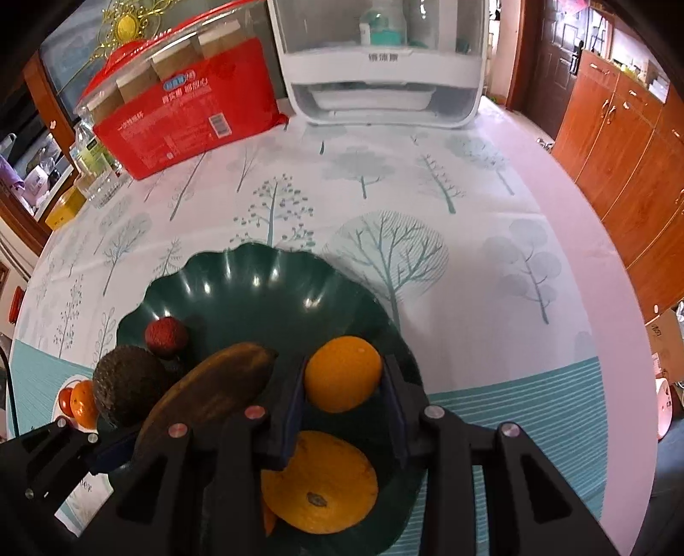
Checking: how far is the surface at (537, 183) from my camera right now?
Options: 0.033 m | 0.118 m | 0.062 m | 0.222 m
0.222 m
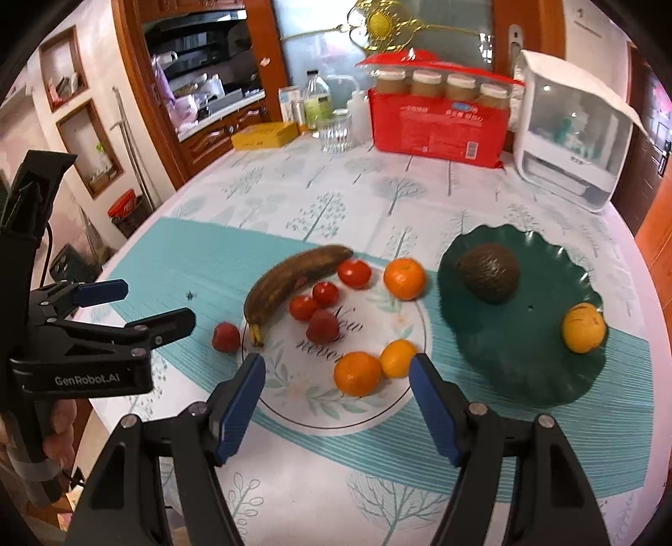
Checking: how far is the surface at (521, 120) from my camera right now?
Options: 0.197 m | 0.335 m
0.335 m
